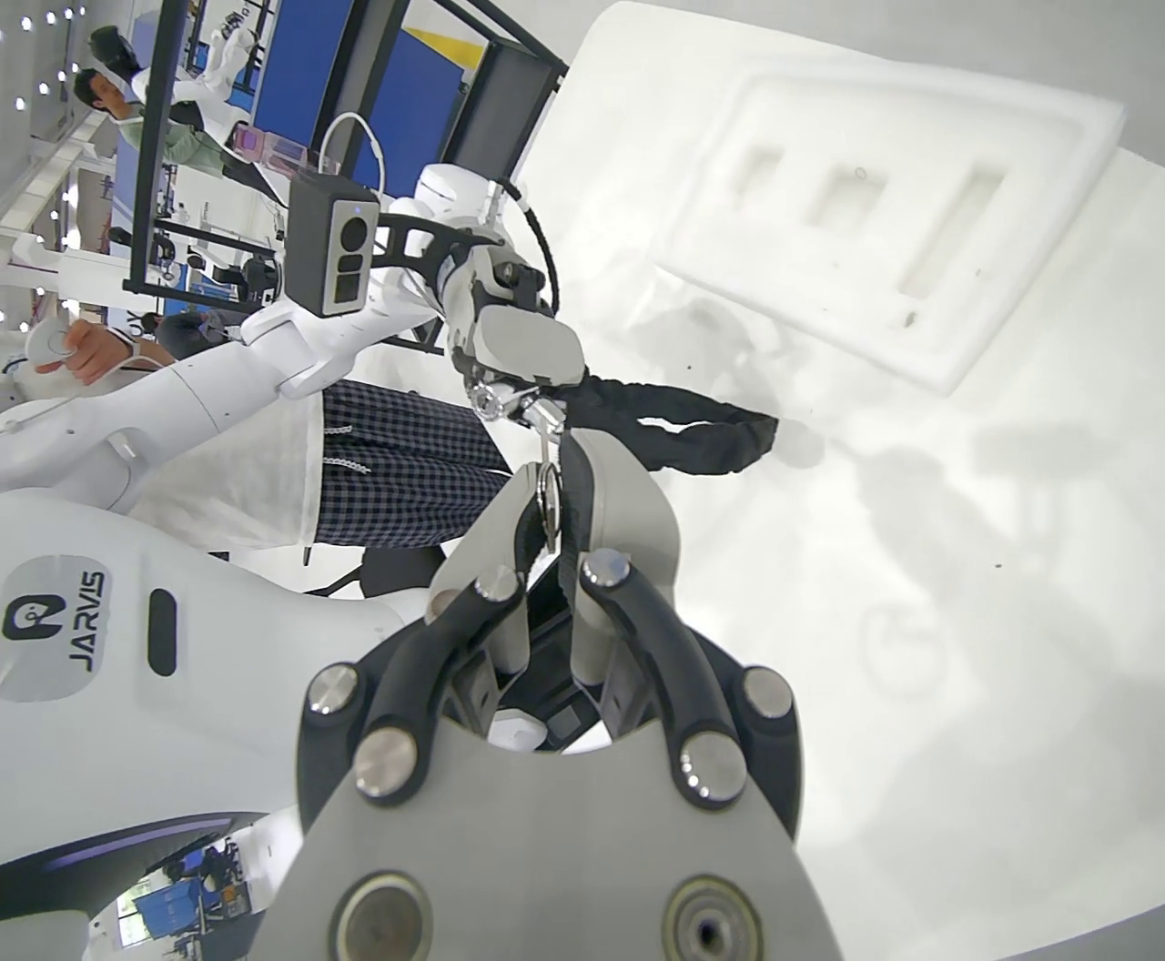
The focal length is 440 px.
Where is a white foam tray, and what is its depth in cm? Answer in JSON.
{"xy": [884, 208], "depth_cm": 32.4}
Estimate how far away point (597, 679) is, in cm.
9.2
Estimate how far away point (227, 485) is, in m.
0.70
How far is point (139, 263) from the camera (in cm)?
84.0
